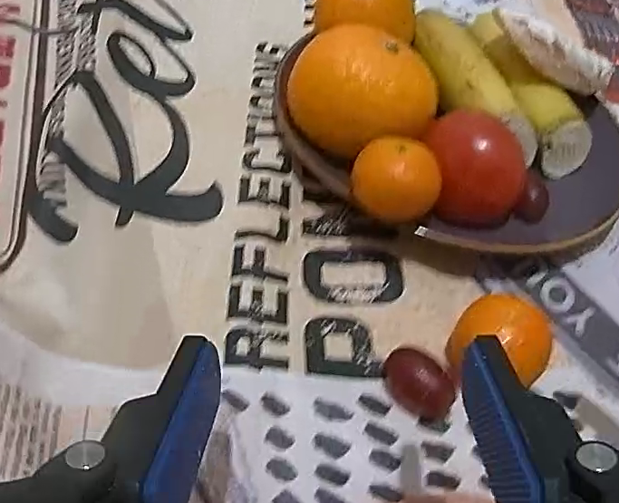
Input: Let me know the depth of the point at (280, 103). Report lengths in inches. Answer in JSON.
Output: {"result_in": 10.1}
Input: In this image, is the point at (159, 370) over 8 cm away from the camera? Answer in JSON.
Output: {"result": true}
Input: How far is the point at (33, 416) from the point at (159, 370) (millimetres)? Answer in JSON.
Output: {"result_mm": 50}
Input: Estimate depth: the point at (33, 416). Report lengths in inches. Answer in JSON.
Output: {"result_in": 6.5}
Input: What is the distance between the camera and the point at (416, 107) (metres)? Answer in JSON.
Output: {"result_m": 0.225}
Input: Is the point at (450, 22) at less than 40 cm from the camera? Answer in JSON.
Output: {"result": true}
